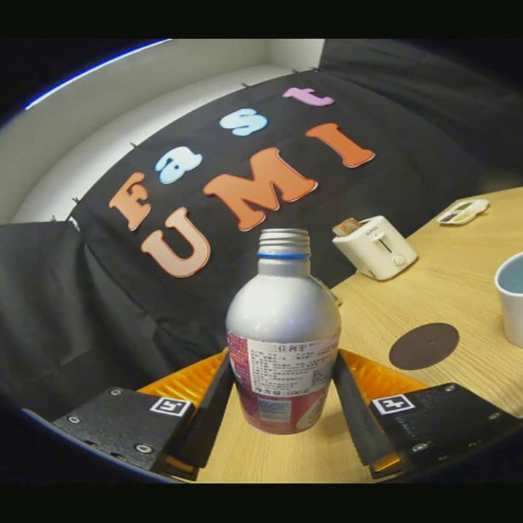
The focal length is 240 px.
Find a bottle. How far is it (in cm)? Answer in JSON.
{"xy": [283, 334], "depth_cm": 10.3}
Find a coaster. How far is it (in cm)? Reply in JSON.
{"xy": [423, 346], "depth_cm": 23.7}
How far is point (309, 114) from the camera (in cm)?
72.0
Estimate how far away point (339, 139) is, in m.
0.730
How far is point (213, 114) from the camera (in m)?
0.774
